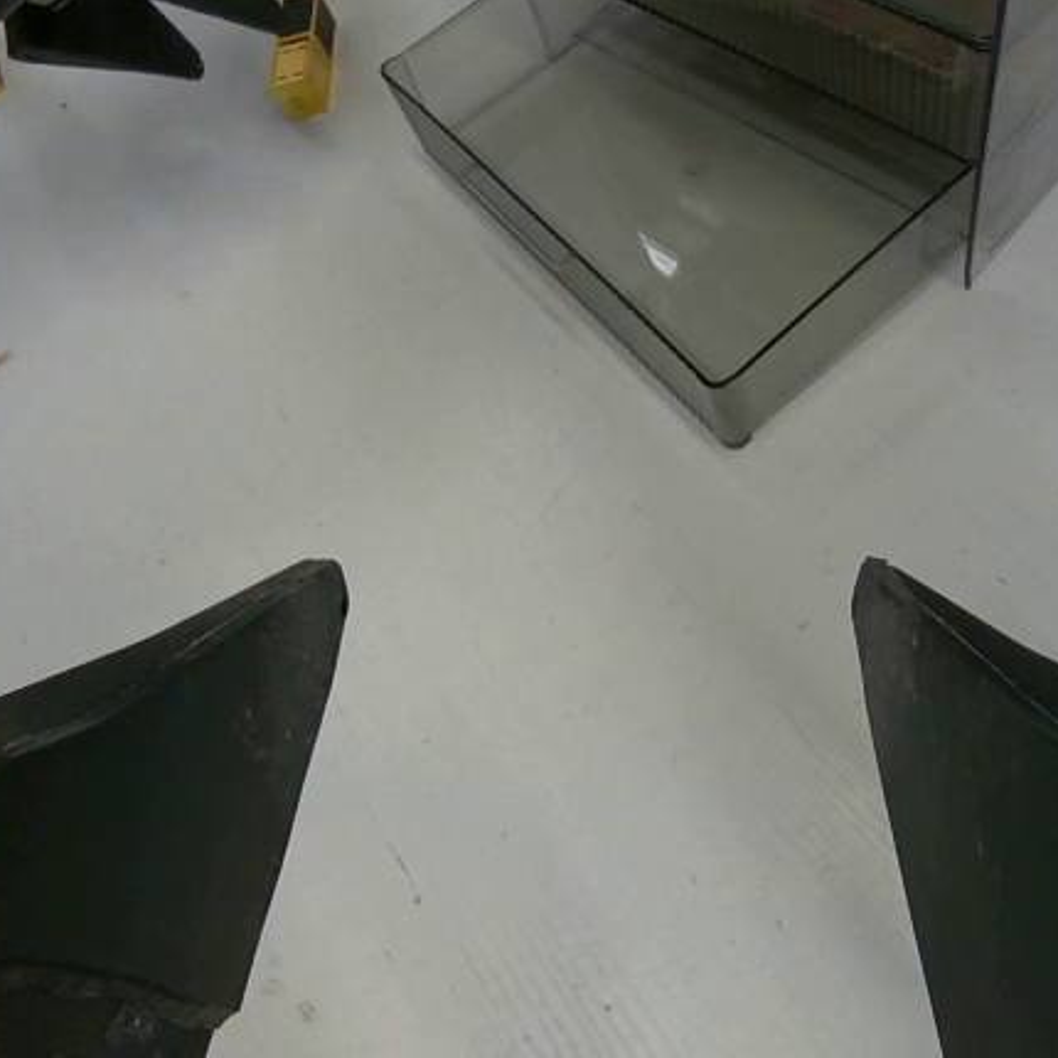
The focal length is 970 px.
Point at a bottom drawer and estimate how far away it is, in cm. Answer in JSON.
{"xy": [722, 210], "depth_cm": 42.3}
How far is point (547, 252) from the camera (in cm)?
41.4
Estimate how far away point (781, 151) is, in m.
0.428
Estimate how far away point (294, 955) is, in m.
0.318
